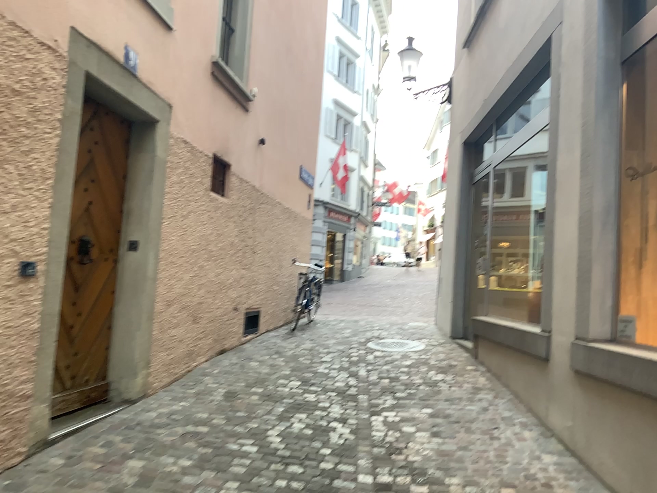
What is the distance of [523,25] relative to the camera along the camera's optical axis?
4.69 m

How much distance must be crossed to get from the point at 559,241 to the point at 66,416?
3.47 metres

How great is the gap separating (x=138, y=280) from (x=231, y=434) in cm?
138

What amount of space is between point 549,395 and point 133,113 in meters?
3.61

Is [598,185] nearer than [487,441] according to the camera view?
Yes

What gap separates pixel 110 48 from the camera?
351 cm

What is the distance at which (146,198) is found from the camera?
13.9ft

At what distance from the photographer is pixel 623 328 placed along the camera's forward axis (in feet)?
10.6

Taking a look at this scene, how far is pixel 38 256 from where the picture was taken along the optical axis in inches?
114

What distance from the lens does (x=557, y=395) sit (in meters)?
3.60

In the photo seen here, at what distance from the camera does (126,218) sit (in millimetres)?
4117

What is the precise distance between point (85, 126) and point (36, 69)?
2.82 ft

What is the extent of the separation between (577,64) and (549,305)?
5.39ft

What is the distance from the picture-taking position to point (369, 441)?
358 centimetres

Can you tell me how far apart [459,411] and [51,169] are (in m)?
3.28

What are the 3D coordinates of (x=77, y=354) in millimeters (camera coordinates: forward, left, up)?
(3652, 1642, -717)

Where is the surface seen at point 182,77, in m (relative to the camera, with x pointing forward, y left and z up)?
(4.61, 1.19, 1.43)

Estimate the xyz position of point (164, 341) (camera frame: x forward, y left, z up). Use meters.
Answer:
(4.50, 1.31, -0.78)

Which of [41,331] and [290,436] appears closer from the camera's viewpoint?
[41,331]

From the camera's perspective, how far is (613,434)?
2.87m

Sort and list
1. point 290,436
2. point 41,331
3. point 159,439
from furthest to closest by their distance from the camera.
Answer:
1. point 290,436
2. point 159,439
3. point 41,331

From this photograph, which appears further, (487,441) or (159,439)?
(487,441)

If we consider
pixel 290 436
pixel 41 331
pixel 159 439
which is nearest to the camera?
pixel 41 331
